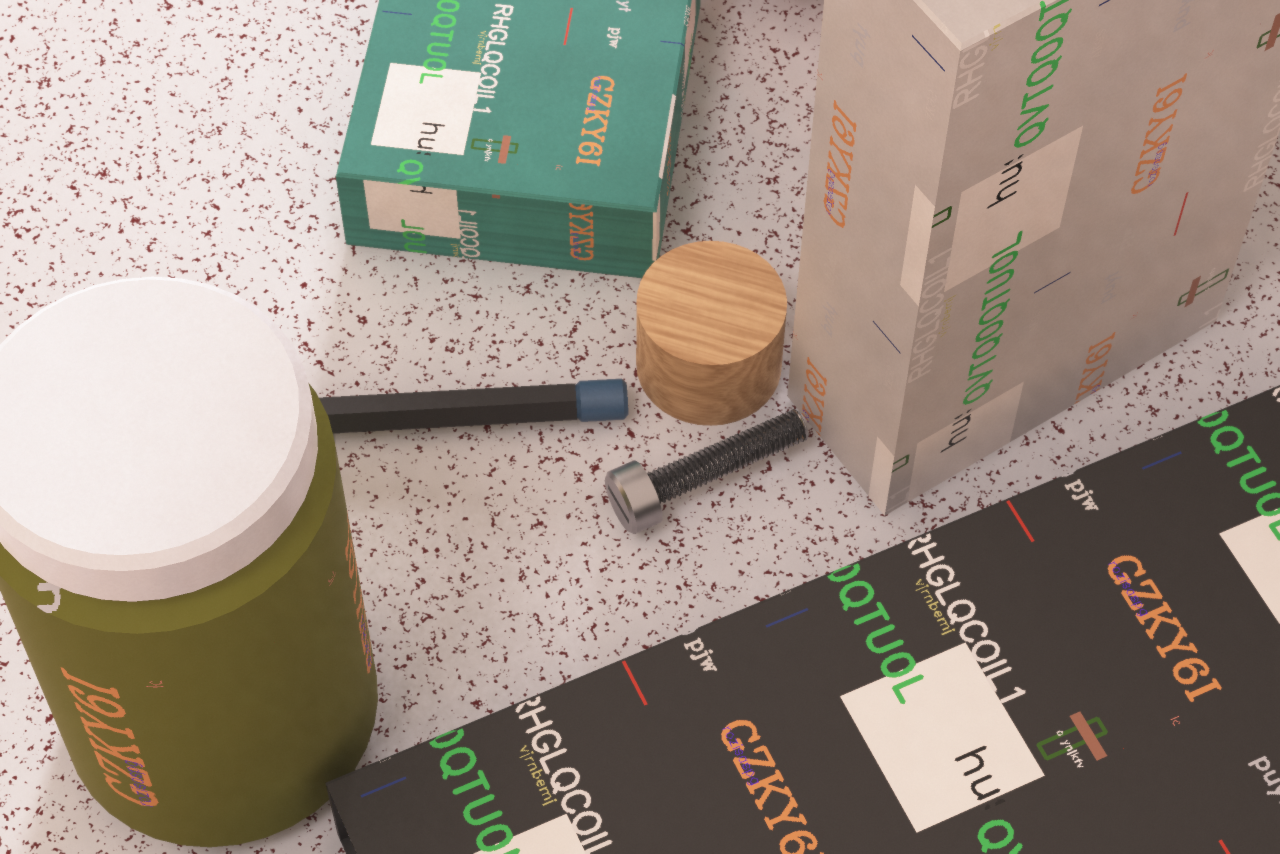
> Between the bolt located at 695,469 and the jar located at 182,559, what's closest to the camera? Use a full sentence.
Comparing how far the bolt located at 695,469 and the jar located at 182,559 are from the camera, the nearer is the jar.
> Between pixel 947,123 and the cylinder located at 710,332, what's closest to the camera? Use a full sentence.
Comparing how far pixel 947,123 and the cylinder located at 710,332 are from the camera, the nearer is pixel 947,123.
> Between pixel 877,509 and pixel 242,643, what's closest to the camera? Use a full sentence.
Comparing how far pixel 877,509 and pixel 242,643 are from the camera, the nearer is pixel 242,643.
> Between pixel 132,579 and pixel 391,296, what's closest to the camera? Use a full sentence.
Comparing how far pixel 132,579 and pixel 391,296 are from the camera, the nearer is pixel 132,579.
